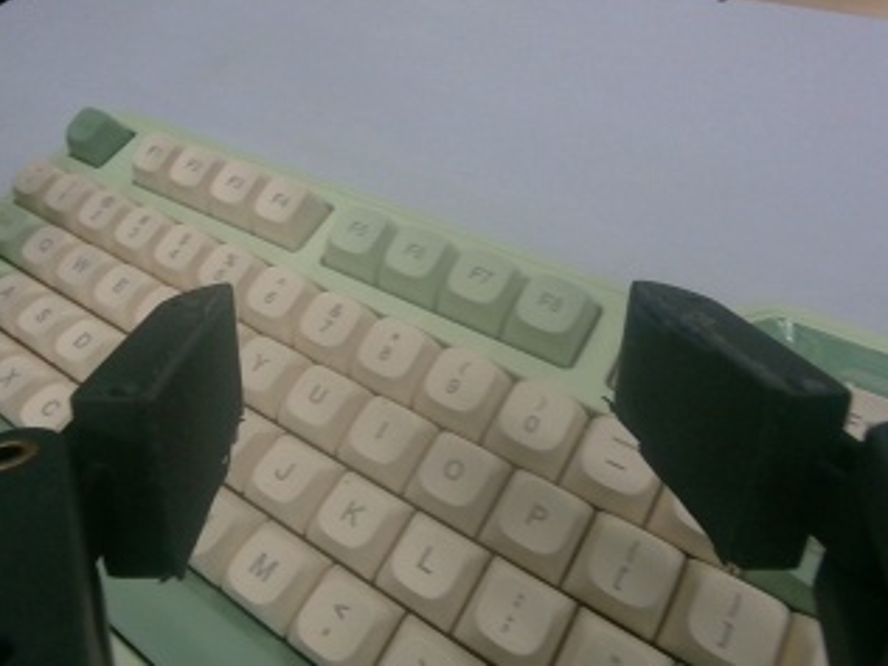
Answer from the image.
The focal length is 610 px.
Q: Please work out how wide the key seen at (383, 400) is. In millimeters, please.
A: 16 mm
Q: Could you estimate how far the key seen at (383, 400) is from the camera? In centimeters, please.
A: 14.3 cm
